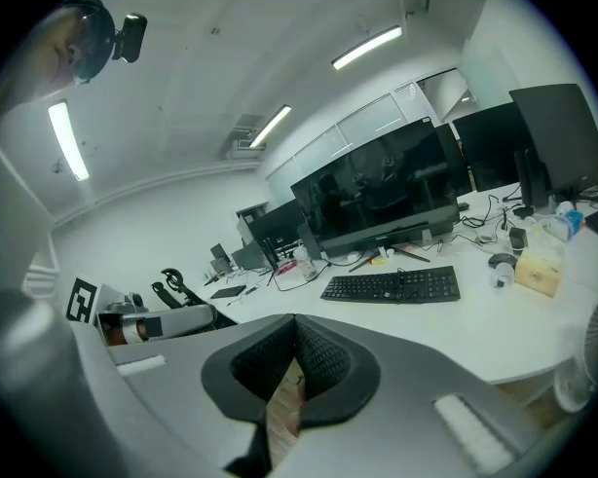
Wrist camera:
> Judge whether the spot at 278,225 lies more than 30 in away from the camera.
Yep.
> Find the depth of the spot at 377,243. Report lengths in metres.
0.681 m or so.
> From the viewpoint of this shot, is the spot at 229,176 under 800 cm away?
Yep.
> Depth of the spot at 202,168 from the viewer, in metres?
The camera is 2.666 m from the spot at 202,168.
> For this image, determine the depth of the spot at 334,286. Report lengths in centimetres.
I'd estimate 55.6 cm.
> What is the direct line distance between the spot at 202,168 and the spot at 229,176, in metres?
Around 0.862 m.
